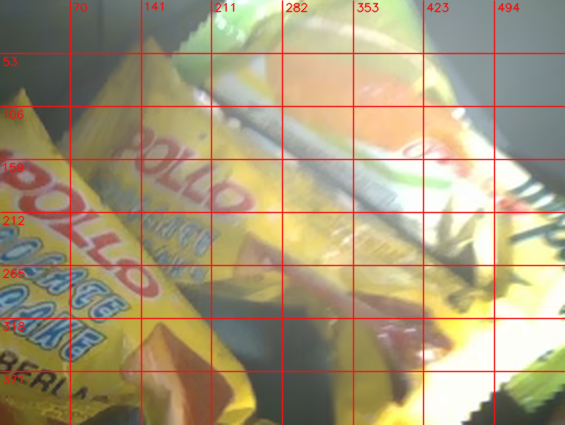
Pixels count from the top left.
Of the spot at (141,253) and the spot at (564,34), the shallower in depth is the spot at (141,253).
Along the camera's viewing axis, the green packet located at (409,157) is 13.7 cm out.
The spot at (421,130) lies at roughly 13.4 cm from the camera.
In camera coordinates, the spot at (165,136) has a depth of 12.9 cm.
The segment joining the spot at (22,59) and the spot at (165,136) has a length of 2.7 cm.
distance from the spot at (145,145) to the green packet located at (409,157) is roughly 5.4 cm
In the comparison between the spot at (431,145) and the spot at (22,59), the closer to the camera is the spot at (22,59).
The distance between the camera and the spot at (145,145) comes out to 12.8 cm.
